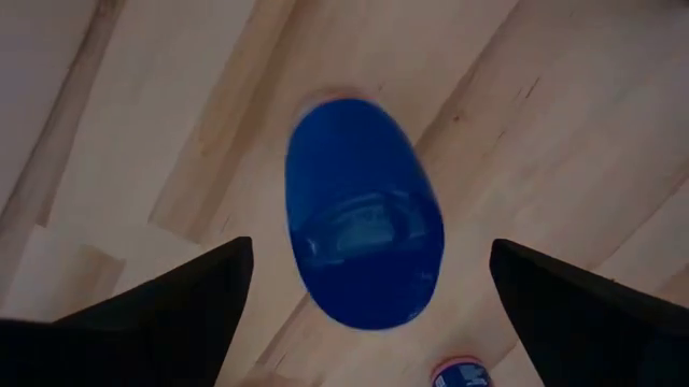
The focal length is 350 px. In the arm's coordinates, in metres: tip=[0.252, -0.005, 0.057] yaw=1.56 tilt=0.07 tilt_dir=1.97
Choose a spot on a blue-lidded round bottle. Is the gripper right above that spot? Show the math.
Blue-lidded round bottle: pixel (364, 230)
Where the gripper would land: (379, 257)
Offset right in the image ≈ -0.007 m
Offset up in the image ≈ 0.019 m
Image right, in the arm's axes = (cos(yaw), sin(yaw)) = (cos(1.56), sin(1.56)) = (0.011, 1.000)
Image up, in the arm's axes = (-sin(yaw), cos(yaw)) = (-1.000, 0.011)
Move = offset right × image right + offset up × image up = -0.007 × (0.011, 1.000) + 0.019 × (-1.000, 0.011) = (-0.019, -0.007) m
New position = tip + move = (0.252, -0.005) + (-0.019, -0.007) = (0.233, -0.012) m
Length of the move = √((-0.019)² + (-0.007)²) = 0.02025 m
Lined up (within 0.02 m)? 0.02025 ≥ 0.02, so no
